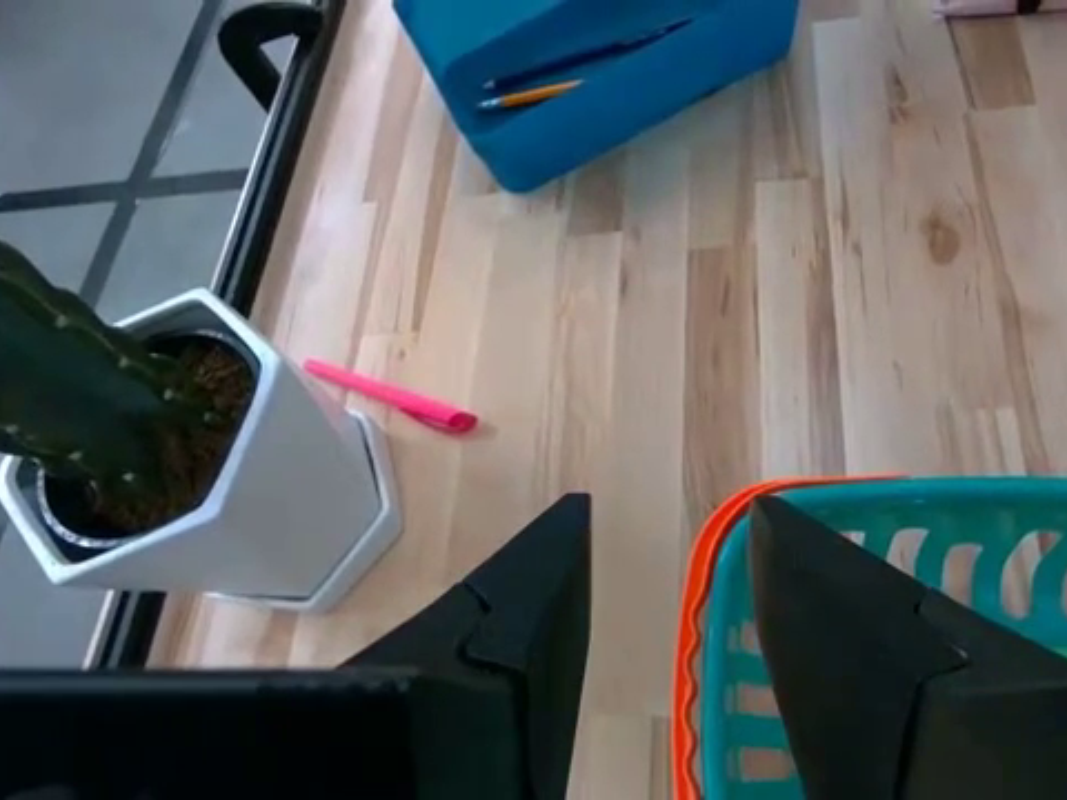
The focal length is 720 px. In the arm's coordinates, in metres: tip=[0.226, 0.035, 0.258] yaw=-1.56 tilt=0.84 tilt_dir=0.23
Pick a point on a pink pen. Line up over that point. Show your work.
Pink pen: pixel (425, 410)
Where the gripper would land: (767, 690)
Offset right in the picture ~ -0.193 m
Offset up in the picture ~ 0.165 m
Picture right, in the arm's axes = (cos(yaw), sin(yaw)) = (cos(-1.56), sin(-1.56)) = (0.011, -1.000)
Picture up, in the arm's axes = (-sin(yaw), cos(yaw)) = (1.000, 0.011)
Move = offset right * picture right + offset up * picture up = -0.193 * (0.011, -1.000) + 0.165 * (1.000, 0.011) = (0.163, 0.195) m
Goal = tip + move = (0.226, 0.035) + (0.163, 0.195) = (0.389, 0.230) m
Distance to move = sqrt(0.163**2 + 0.195**2) = 0.254 m
Lined up to begin with (within 0.02 m)? 0.254 >= 0.02, so no
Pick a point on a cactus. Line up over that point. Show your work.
Cactus: pixel (21, 374)
Where the gripper would land: (767, 690)
Offset right in the picture ~ -0.239 m
Offset up in the picture ~ 0.089 m
Picture right, in the arm's axes = (cos(yaw), sin(yaw)) = (cos(-1.56), sin(-1.56)) = (0.011, -1.000)
Picture up, in the arm's axes = (-sin(yaw), cos(yaw)) = (1.000, 0.011)
Move = offset right * picture right + offset up * picture up = -0.239 * (0.011, -1.000) + 0.089 * (1.000, 0.011) = (0.086, 0.240) m
Goal = tip + move = (0.226, 0.035) + (0.086, 0.240) = (0.312, 0.275) m
Distance to move = sqrt(0.086**2 + 0.240**2) = 0.255 m
Lined up to begin with (within 0.02 m)? 0.255 >= 0.02, so no
